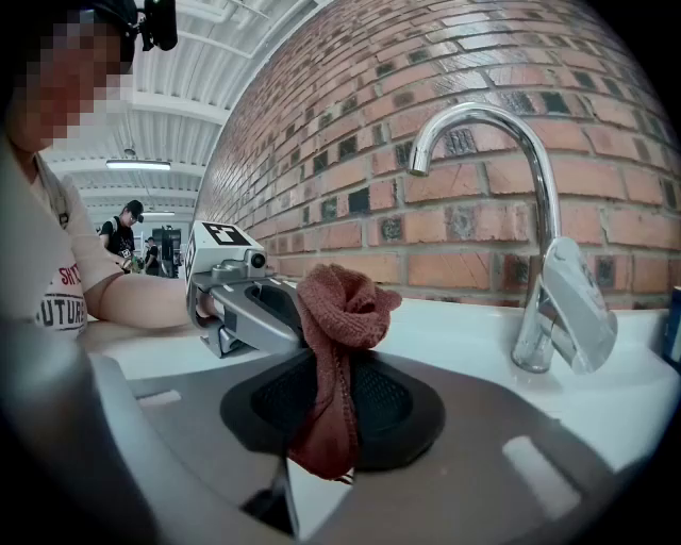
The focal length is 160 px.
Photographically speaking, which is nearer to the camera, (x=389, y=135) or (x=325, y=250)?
(x=389, y=135)

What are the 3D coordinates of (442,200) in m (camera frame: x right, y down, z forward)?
(0.144, -0.097, 0.193)

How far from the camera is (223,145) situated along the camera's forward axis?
105.9 cm

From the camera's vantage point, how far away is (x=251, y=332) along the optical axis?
0.10m

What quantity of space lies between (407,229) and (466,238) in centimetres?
8.6

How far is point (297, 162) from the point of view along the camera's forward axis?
384 mm

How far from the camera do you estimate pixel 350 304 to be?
9.5 centimetres

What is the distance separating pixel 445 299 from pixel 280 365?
223 mm

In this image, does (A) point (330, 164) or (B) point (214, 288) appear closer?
(B) point (214, 288)

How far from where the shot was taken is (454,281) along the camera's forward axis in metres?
0.19

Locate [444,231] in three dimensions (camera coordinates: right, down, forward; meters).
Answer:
(0.146, -0.053, 0.197)

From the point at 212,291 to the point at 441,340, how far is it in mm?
258

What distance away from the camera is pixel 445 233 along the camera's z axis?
0.646ft

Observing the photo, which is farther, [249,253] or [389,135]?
[389,135]

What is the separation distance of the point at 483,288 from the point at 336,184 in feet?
1.03

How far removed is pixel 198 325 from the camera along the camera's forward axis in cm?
13.5

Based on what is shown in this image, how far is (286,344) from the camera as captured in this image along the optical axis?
3.79 inches
